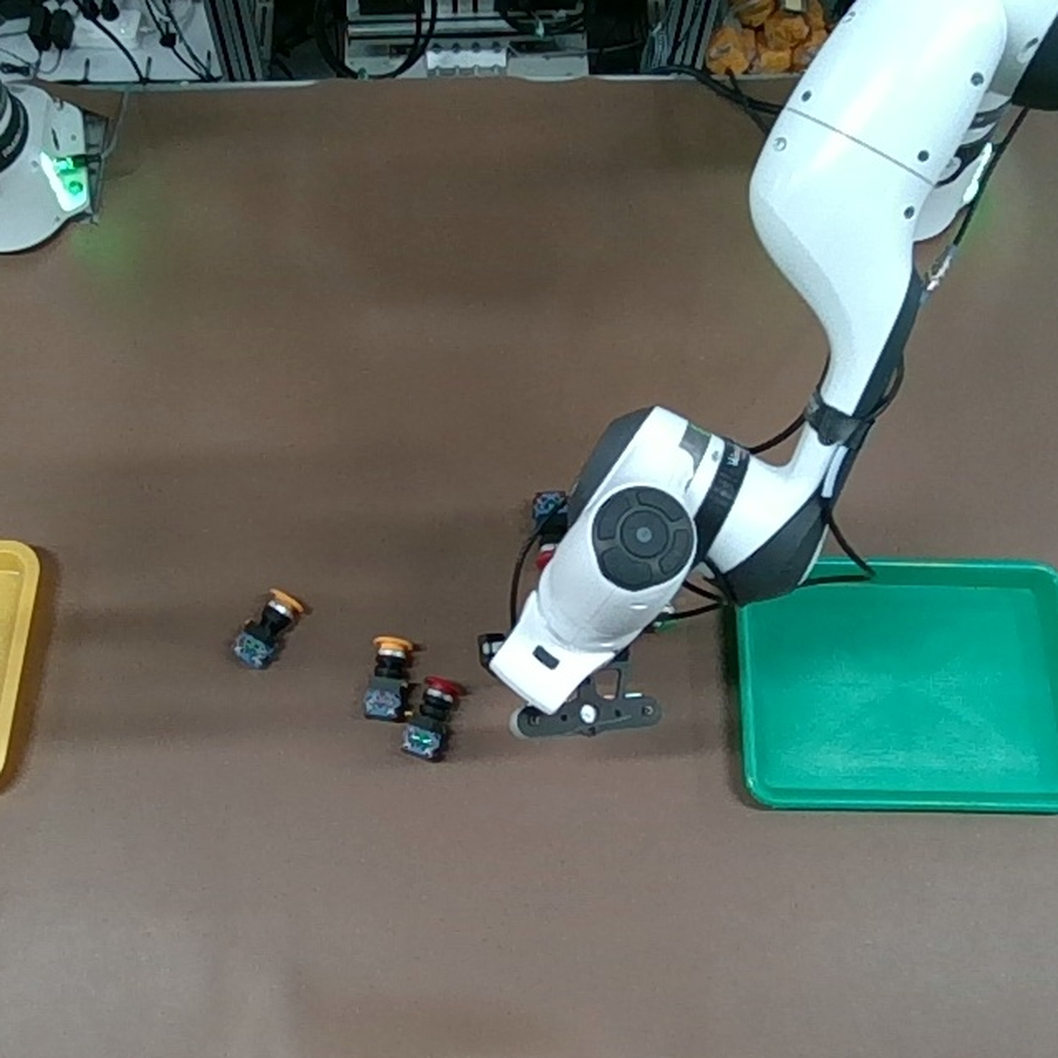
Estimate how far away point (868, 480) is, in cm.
116.6
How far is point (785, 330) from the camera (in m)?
1.223
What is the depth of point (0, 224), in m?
1.244
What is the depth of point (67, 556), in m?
1.152
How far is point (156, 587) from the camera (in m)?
1.134
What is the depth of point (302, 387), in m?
1.214
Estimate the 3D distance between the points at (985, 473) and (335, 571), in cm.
70.4
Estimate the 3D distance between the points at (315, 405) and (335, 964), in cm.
58.8
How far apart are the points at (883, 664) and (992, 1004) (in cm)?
32.2
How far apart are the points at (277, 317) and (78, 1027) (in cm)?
76.8
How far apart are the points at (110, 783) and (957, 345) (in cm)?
102.8
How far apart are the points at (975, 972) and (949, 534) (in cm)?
43.6
